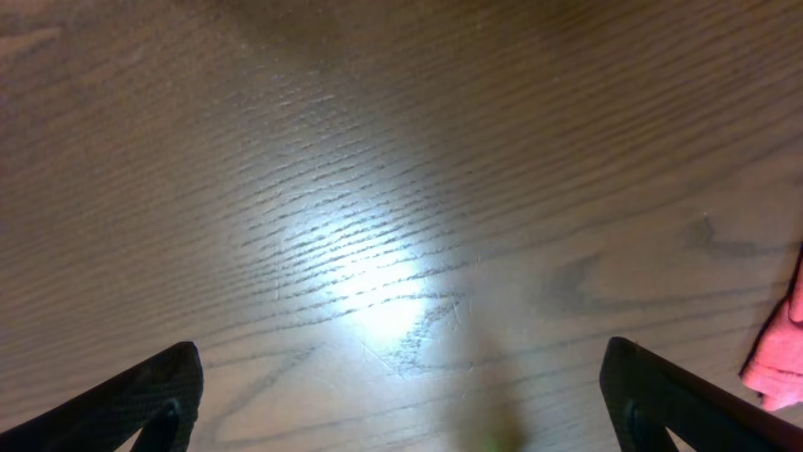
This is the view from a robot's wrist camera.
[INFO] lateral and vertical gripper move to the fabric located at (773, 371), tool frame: 22.3 cm to the right, then 10.8 cm down
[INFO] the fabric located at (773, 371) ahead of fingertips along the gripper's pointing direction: 11.2 cm
